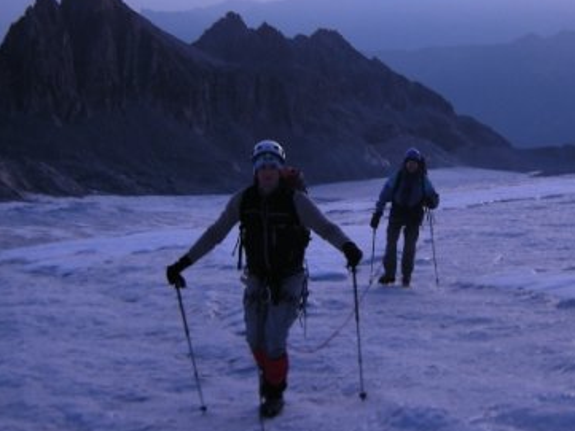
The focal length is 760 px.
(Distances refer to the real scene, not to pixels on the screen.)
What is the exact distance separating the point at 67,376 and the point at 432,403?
4605 millimetres

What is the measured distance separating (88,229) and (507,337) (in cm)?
3879

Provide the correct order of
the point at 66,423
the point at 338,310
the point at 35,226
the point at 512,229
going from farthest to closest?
the point at 35,226, the point at 512,229, the point at 338,310, the point at 66,423

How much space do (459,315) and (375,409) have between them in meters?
4.11

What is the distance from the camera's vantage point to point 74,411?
324 inches

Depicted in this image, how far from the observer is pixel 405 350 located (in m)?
9.64

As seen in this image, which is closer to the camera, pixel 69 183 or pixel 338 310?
pixel 338 310

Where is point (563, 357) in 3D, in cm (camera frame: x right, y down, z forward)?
(314, 162, 857)

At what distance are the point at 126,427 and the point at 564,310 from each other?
6.39 metres

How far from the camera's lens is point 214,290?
46.8 feet

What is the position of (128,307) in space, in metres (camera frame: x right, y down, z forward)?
(-2.81, 1.63, 13.67)

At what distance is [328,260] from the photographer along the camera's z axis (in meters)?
17.1

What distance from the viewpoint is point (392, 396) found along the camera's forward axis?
7.78 meters

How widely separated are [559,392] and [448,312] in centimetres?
422

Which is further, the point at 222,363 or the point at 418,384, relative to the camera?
the point at 222,363

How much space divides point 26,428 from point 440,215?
19777mm

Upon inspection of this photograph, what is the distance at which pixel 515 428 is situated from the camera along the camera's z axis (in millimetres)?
6627

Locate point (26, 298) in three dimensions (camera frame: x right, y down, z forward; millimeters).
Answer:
(-4962, 1567, 14784)

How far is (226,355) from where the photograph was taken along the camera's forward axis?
10.2 meters

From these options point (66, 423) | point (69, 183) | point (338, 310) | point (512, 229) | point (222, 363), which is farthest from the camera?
point (69, 183)

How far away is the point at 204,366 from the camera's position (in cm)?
979

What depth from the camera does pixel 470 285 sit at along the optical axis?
43.7 ft

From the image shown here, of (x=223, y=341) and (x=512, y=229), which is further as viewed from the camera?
(x=512, y=229)
